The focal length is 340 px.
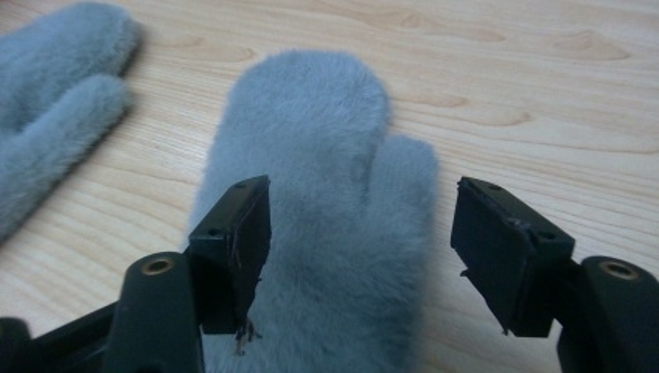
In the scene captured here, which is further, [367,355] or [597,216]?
[597,216]

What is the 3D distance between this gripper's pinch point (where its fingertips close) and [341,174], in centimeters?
3.8

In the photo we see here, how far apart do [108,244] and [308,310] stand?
12.3 centimetres

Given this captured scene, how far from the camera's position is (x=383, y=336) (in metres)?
0.095

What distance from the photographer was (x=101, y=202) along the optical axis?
0.175 m

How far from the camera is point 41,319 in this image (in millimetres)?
149

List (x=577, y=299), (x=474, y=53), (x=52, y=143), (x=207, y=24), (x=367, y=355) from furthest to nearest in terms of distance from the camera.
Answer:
(x=207, y=24) → (x=474, y=53) → (x=52, y=143) → (x=367, y=355) → (x=577, y=299)

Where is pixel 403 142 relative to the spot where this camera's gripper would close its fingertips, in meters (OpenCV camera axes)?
(0.027, -0.028, 0.053)

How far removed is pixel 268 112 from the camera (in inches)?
6.50

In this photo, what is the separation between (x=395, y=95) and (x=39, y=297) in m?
0.204

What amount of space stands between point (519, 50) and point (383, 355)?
19.6 centimetres

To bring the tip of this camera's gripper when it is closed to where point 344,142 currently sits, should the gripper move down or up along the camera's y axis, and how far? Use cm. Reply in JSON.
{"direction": "up", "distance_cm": 2.7}

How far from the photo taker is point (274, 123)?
0.531ft

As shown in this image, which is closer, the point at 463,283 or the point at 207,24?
the point at 463,283

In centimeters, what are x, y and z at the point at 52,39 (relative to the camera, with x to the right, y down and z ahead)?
(-16.1, -8.5, 19.5)

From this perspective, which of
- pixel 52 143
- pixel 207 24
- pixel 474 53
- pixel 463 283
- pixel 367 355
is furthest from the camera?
pixel 207 24

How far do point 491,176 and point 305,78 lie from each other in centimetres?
10.5

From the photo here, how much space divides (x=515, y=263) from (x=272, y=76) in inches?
5.72

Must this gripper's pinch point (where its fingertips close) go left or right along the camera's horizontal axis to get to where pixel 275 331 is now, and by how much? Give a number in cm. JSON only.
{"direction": "left", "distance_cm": 2.4}

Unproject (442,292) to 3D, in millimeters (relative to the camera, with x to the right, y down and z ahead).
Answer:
(47, 45, 141)

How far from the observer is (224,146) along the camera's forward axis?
161 mm

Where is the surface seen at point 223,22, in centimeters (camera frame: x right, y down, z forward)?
(-7.5, -11.6, 23.9)

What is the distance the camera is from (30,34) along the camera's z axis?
0.198 m

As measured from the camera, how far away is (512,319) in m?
0.071

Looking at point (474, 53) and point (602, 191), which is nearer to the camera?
point (602, 191)

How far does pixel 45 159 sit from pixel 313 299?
164 mm

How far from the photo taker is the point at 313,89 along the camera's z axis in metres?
0.168
